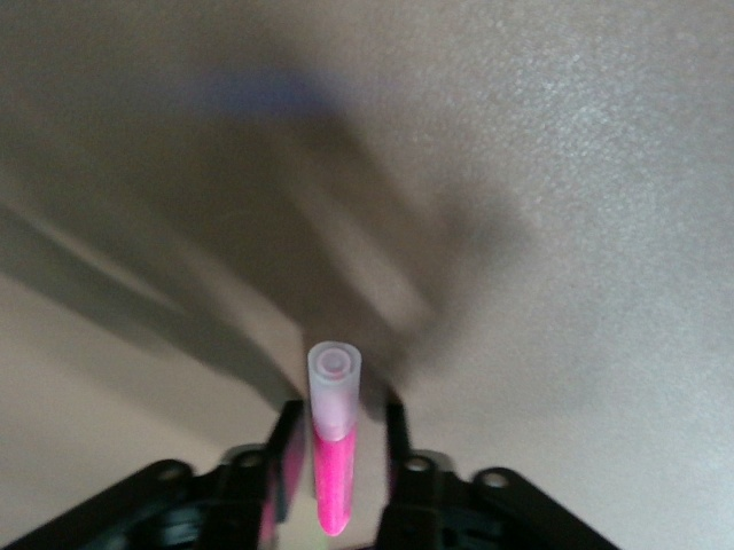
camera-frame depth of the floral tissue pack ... can't see any floral tissue pack
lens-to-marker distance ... 0.158m
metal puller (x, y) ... not in the image
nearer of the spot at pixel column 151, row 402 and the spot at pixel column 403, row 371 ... the spot at pixel column 403, row 371
